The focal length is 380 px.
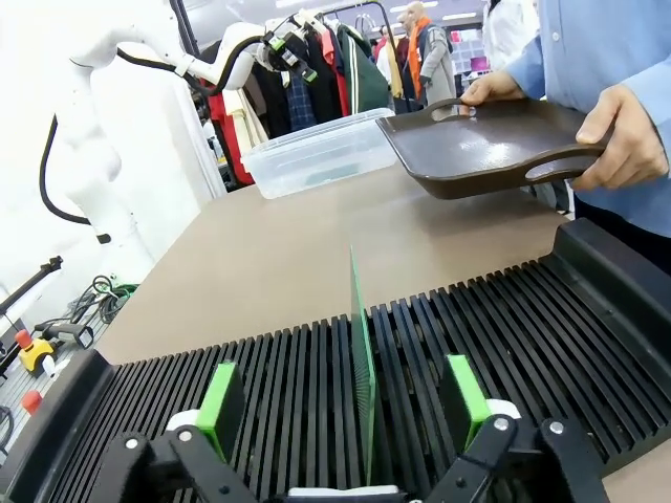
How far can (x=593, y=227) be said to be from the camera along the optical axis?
0.818ft

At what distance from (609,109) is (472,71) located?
795.6cm

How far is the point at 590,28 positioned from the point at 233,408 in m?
0.525

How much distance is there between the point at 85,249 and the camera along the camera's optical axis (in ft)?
5.735

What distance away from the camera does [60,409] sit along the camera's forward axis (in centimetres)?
23.6

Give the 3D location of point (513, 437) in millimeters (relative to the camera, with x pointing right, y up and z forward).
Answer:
(53, -53, 96)

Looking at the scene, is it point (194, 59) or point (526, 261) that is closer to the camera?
point (526, 261)

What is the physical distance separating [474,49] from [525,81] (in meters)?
8.344

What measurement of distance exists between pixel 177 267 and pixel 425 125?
1.558ft

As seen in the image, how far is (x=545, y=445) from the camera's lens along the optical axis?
9.0 centimetres

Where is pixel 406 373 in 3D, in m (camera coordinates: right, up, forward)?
(0.043, -0.070, 0.225)

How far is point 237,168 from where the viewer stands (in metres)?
2.054

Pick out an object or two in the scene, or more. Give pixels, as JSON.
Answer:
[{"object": "thin green circuit board", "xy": [360, 368]}]

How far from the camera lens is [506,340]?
21.8 centimetres

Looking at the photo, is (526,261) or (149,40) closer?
(526,261)

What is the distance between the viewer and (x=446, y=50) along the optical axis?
8.979 ft

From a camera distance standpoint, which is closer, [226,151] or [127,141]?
[127,141]

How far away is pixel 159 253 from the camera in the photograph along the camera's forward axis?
6.633 ft
